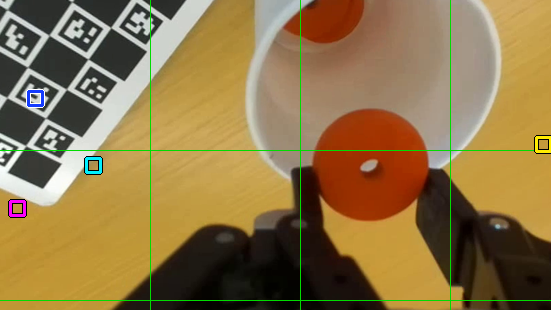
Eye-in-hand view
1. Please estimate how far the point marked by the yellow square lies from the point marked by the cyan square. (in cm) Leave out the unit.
30
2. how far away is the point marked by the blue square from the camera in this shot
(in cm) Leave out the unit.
25
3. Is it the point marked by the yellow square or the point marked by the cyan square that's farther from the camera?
point marked by the yellow square
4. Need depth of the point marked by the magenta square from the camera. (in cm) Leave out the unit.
31
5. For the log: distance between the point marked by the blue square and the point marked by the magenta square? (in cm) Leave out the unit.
10
